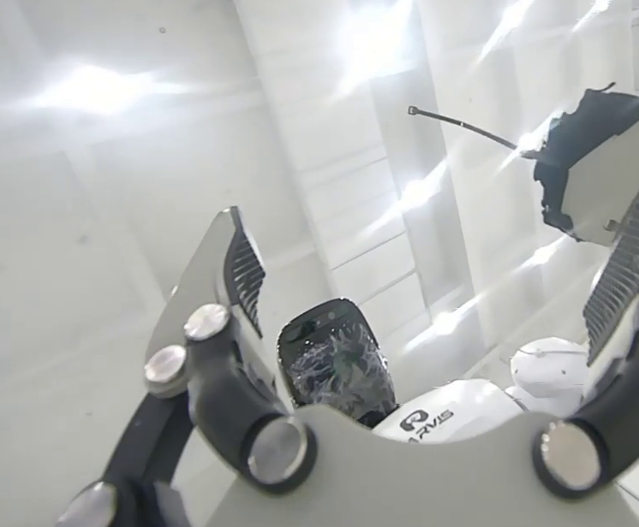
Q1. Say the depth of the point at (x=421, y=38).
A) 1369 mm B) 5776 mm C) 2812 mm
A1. C

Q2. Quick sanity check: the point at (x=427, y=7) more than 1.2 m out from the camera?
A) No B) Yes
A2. B

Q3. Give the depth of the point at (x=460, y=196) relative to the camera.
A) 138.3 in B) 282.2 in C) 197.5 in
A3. A

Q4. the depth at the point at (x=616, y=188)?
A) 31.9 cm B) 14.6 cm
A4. B

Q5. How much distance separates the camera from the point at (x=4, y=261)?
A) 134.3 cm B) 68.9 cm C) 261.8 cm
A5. C

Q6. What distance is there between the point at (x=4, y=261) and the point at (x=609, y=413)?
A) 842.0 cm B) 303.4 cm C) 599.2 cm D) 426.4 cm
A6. B

